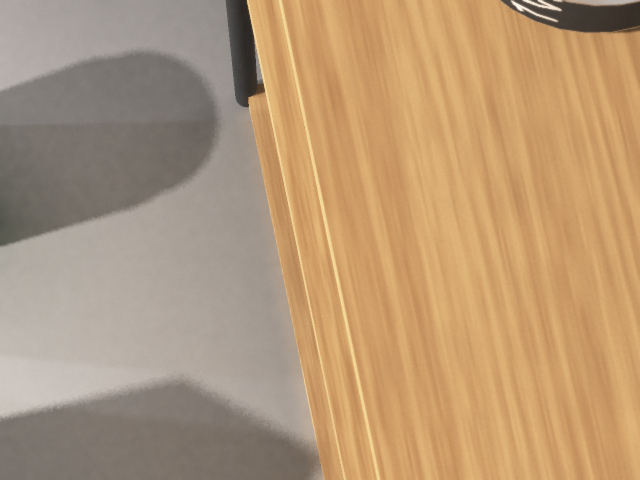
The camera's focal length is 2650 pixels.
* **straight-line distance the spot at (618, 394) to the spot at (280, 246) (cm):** 52
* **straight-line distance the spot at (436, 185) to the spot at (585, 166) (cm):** 4
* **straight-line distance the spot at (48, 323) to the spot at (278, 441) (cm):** 12
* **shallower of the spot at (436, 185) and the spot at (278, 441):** spot at (436, 185)
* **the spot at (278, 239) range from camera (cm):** 125
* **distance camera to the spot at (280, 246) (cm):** 125
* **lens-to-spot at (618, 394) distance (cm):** 74
